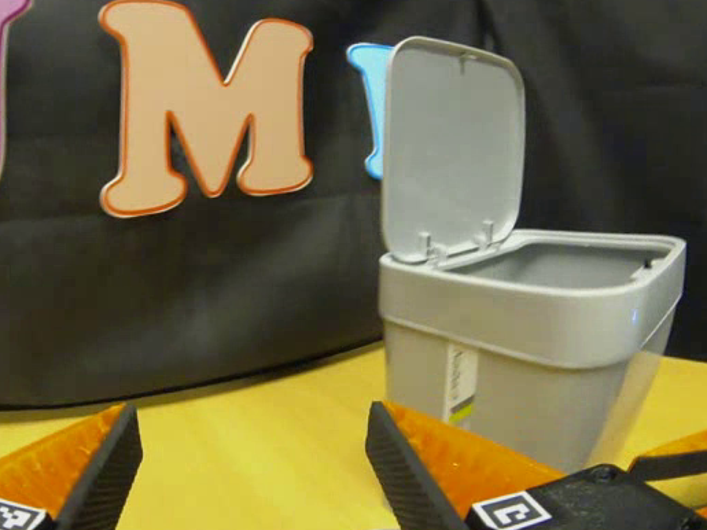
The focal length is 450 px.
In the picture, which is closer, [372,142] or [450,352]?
[450,352]

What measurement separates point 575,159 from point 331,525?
3.044 ft

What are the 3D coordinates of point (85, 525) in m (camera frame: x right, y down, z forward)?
(-0.056, 0.073, 0.072)

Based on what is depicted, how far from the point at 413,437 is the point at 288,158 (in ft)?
1.766

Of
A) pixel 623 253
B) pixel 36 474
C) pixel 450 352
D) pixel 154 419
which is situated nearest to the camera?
pixel 36 474

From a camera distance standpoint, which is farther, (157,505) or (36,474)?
(157,505)

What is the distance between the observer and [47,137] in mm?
378

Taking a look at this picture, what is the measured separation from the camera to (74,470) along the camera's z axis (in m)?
0.086

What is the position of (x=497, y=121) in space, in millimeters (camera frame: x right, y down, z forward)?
(136, -139, 361)

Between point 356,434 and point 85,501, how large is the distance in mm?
460

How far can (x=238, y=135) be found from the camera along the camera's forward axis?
54.1 cm

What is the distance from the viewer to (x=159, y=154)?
471 millimetres

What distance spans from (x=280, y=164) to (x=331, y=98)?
6.62 inches

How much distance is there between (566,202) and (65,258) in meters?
0.984

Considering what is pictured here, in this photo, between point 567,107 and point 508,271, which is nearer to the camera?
point 508,271

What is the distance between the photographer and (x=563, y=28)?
82.2 centimetres

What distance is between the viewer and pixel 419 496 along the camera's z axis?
98 mm

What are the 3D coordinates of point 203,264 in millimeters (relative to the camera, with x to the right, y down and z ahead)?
(-192, 1, 541)

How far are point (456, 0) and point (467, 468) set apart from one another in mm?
1132

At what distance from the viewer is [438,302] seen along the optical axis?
0.253 m

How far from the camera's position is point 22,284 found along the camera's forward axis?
39.3 centimetres

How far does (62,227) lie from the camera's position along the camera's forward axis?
411 millimetres

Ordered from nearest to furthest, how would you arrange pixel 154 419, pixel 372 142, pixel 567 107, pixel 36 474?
pixel 36 474 < pixel 154 419 < pixel 372 142 < pixel 567 107
